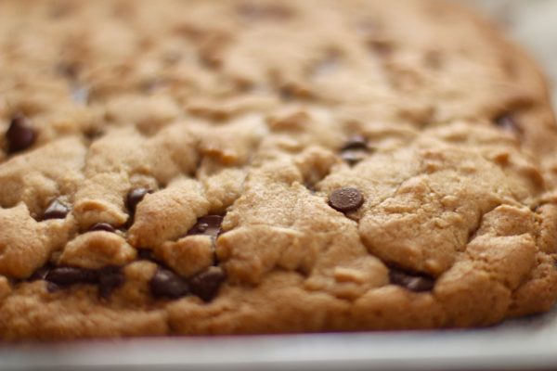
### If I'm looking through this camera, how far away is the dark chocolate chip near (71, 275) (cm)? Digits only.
22.4

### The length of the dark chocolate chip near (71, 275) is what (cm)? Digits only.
1.3

